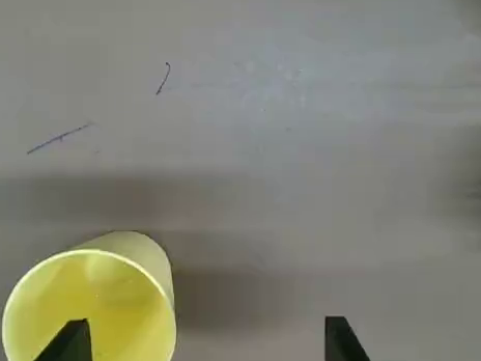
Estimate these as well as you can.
In this image, the yellow IKEA cup @ (x=113, y=280) sits on the gripper's left.
The yellow IKEA cup @ (x=113, y=280) lies ahead of the gripper tips, along the gripper axis, by 9.9 centimeters.
